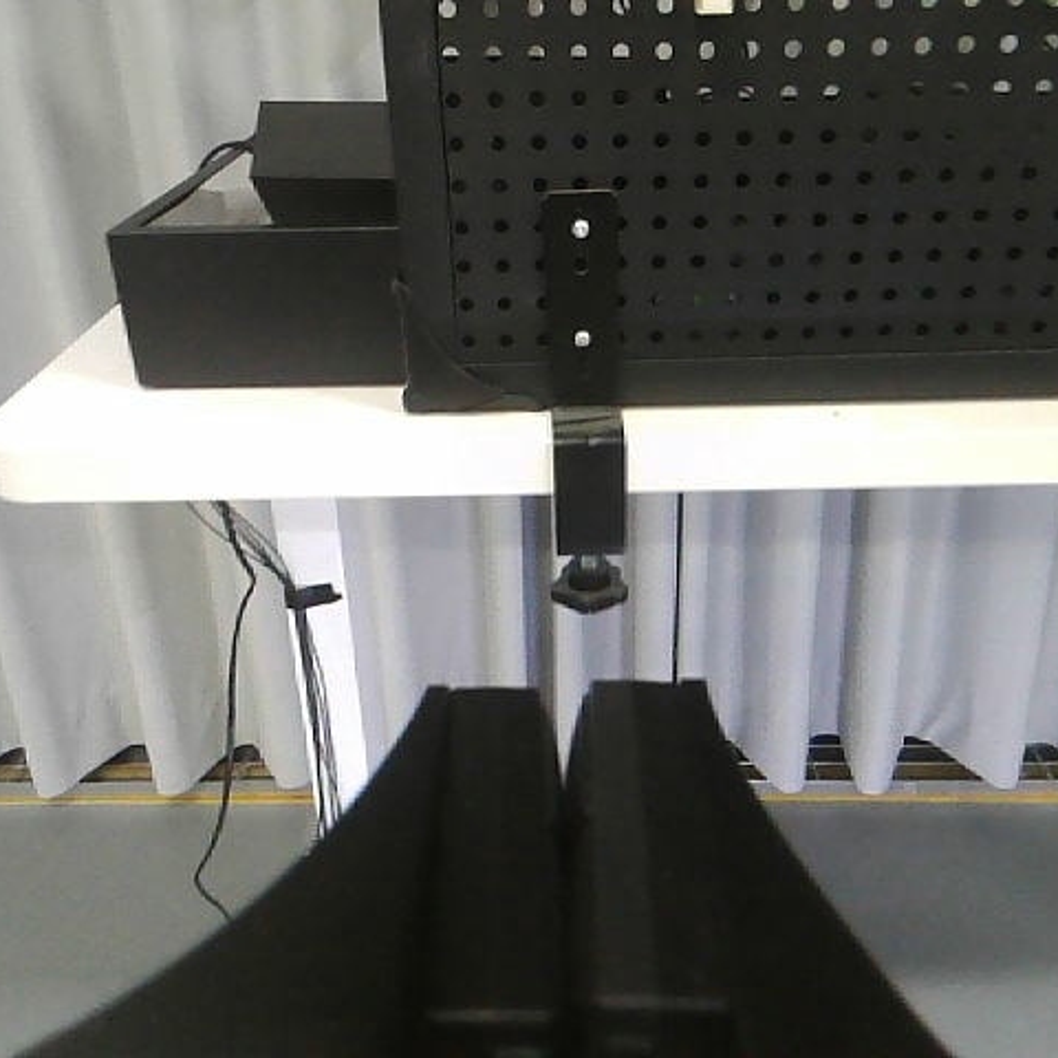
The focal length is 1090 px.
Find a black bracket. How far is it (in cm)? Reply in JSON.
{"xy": [576, 219], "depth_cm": 43.4}
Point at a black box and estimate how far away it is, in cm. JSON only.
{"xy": [239, 298], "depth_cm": 48.6}
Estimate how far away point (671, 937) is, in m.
0.077
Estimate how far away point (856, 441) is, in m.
0.456
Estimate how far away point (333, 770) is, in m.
0.859
